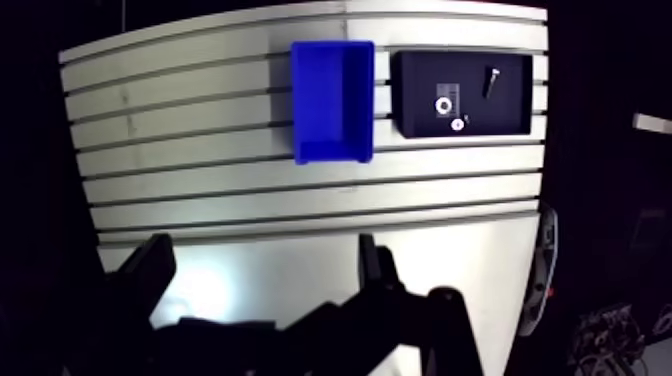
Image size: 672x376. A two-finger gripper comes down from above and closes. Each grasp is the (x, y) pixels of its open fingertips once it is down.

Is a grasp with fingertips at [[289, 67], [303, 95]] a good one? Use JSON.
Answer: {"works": false, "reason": "finger_hits_object"}

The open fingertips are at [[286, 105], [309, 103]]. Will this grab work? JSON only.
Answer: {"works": true}

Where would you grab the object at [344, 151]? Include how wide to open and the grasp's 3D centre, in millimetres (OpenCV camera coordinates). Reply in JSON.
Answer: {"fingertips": [[344, 98], [386, 119]], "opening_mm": 65, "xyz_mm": [45, -120, 504]}

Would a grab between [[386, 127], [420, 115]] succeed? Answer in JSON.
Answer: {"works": true}

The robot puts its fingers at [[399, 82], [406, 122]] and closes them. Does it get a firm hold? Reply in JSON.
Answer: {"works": false, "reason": "too_narrow"}

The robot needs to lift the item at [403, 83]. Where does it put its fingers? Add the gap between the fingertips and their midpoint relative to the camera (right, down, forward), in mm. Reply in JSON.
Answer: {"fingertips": [[388, 108], [417, 96]], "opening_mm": 46, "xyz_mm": [101, -137, 530]}

